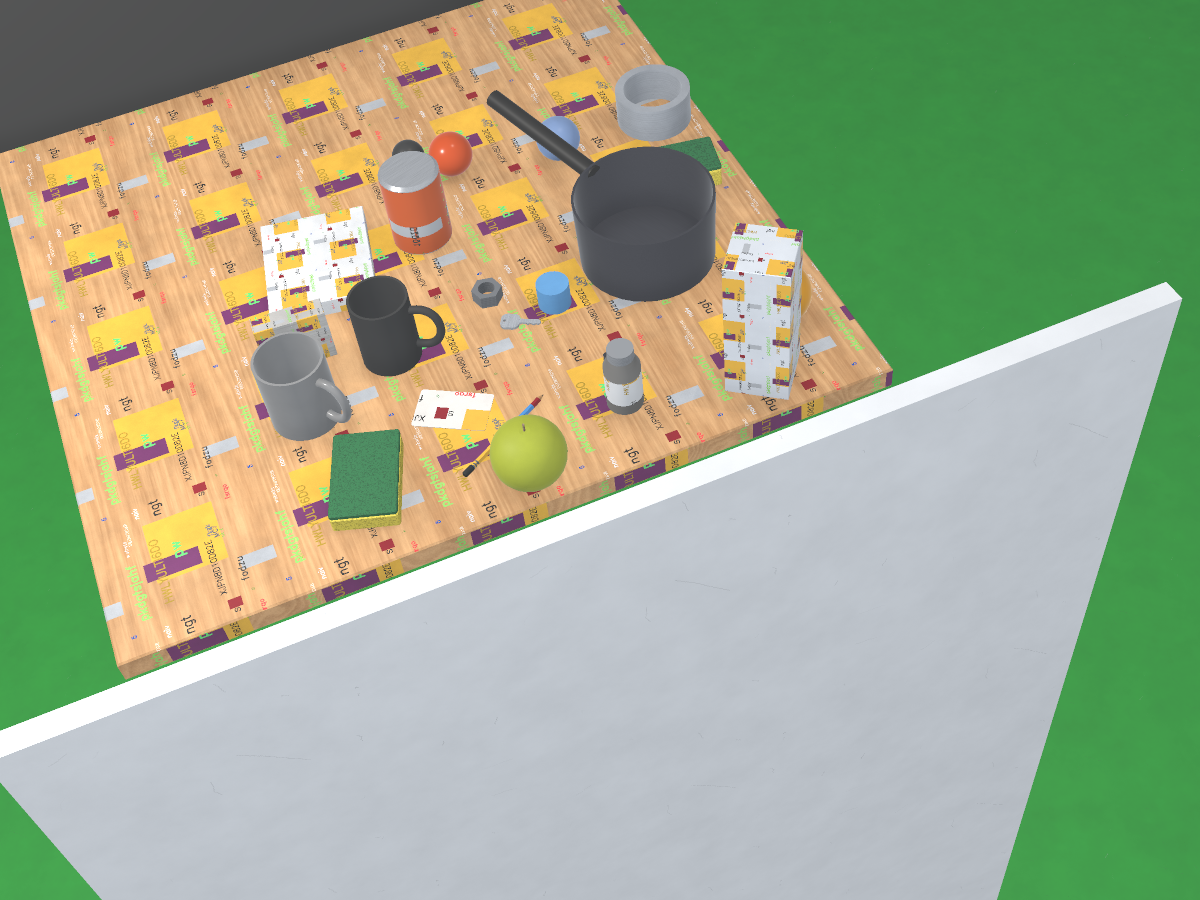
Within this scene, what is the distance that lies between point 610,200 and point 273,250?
0.421 m

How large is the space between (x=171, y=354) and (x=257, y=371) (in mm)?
191

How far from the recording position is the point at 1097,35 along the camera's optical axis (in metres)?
3.353

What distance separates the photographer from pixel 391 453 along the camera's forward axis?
1.654 metres

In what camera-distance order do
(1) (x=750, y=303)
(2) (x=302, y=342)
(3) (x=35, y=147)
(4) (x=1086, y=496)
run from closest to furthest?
(4) (x=1086, y=496) → (1) (x=750, y=303) → (2) (x=302, y=342) → (3) (x=35, y=147)

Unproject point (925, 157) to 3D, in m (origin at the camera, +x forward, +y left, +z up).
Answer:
(3.153, -0.676, 0.607)

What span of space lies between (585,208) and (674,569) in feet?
2.633

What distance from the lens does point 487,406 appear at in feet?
5.641

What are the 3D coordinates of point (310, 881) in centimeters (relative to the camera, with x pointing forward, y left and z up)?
(126.8, 24.2, -36.0)

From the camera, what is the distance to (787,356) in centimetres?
163.3

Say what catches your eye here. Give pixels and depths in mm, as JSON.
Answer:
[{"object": "pot", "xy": [634, 213], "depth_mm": 1893}, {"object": "mug", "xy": [393, 332], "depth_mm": 1710}]

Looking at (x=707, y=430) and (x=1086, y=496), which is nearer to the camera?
(x=1086, y=496)

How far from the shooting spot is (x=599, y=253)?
1765mm

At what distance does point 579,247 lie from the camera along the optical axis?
1.812 meters

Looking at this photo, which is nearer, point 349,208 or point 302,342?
point 302,342

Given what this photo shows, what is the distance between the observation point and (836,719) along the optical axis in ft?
4.738

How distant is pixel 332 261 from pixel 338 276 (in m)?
0.029

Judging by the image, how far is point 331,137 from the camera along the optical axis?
6.696ft
